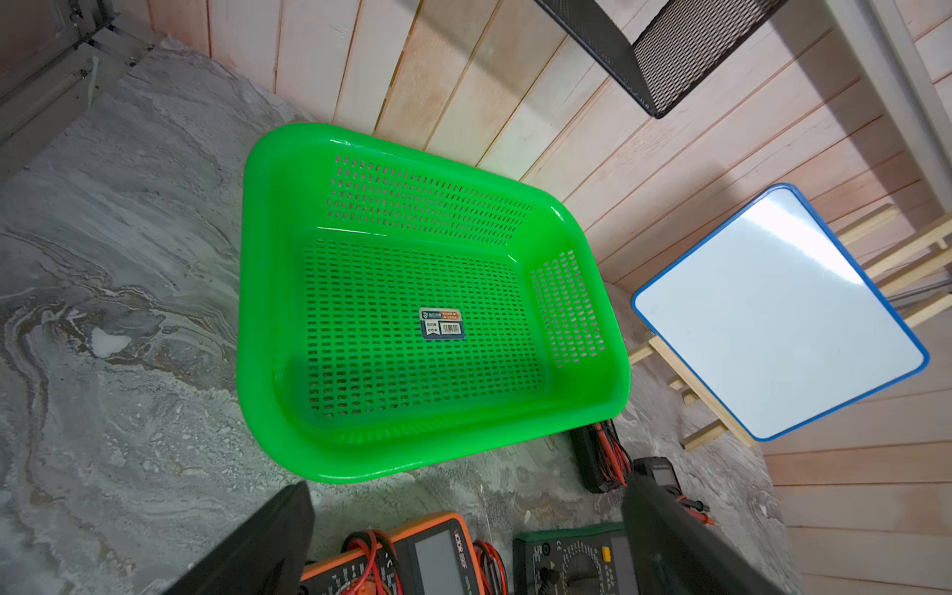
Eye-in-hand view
how far ahead of the gripper tips is the basket at (x=422, y=459) along its axis
(a) 91 millimetres
(b) 182 millimetres
Answer:
(a)
The basket at (x=422, y=459) sits on which side of the fingers, left or right?
(a) left
(b) right
Answer:
(a)
